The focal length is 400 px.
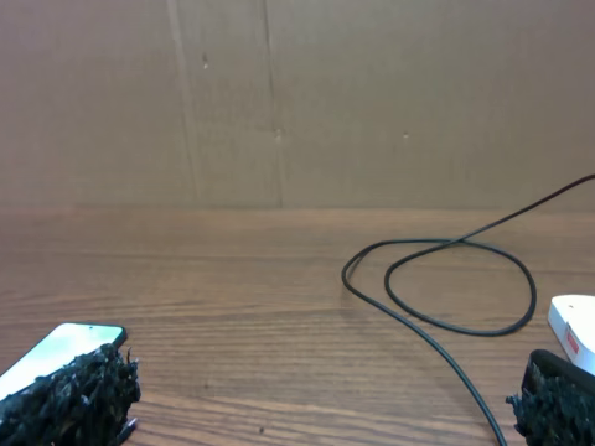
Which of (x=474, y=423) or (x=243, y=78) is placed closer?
(x=474, y=423)

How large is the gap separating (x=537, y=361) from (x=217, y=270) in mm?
436

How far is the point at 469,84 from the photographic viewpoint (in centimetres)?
51.8

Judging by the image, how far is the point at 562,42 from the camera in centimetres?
47.4

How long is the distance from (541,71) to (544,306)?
0.312 m

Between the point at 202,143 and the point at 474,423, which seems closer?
the point at 474,423

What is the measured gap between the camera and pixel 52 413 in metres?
0.072

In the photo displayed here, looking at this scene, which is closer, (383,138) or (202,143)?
(383,138)

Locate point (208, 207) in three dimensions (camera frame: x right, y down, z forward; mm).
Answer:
(-145, -26, 679)

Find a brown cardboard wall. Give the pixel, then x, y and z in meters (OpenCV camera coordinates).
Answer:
[334,100], at (0.053, -0.173, 0.567)

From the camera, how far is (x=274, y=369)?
34.1 cm

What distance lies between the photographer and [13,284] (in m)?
0.512

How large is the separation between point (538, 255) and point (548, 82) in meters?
0.231

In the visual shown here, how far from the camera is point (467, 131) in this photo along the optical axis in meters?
0.543

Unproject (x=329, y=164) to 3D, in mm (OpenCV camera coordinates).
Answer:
(49, -89, 607)

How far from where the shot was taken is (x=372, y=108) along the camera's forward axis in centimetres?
55.9

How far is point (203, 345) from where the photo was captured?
1.241 ft

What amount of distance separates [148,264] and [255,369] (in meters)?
0.246
